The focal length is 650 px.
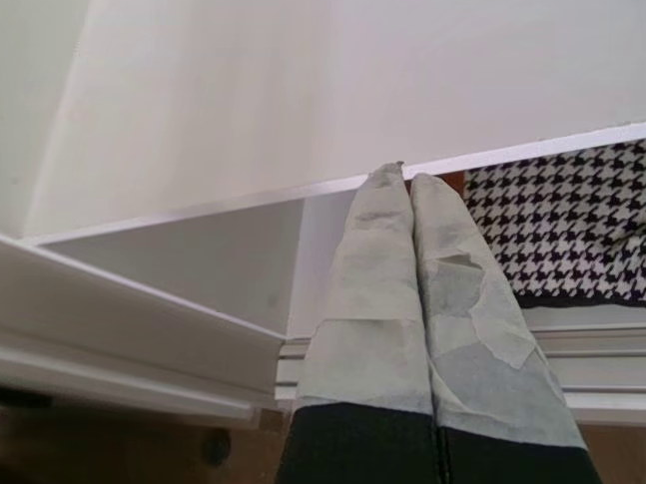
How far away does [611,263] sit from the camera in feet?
2.16

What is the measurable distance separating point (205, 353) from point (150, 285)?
0.473 feet

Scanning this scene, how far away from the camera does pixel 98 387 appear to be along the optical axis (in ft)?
2.73

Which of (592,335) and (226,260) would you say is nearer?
(592,335)

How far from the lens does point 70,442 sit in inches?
52.94

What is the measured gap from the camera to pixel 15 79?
69.7 cm

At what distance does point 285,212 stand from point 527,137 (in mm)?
688

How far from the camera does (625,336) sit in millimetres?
742

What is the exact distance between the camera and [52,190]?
0.67 m

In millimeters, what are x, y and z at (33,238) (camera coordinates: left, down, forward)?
(296, -5, 671)

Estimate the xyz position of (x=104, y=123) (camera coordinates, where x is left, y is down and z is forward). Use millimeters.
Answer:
(219, -120, 654)

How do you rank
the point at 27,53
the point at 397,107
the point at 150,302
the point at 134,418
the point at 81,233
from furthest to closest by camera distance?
the point at 134,418 > the point at 150,302 > the point at 27,53 > the point at 81,233 > the point at 397,107

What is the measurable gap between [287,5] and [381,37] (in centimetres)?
12.0

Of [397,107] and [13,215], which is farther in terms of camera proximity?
[13,215]

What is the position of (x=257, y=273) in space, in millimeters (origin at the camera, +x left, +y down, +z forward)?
(97, 47, 976)

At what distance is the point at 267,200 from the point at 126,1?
1.226 ft

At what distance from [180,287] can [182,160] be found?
13.20 inches

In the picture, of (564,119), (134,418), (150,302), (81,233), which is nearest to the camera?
(564,119)

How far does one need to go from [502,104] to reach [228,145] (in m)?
0.23

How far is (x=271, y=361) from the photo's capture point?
1.01 m

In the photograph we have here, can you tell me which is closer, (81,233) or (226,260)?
(81,233)

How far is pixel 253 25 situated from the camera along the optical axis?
564 millimetres

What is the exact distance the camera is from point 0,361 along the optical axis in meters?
0.70
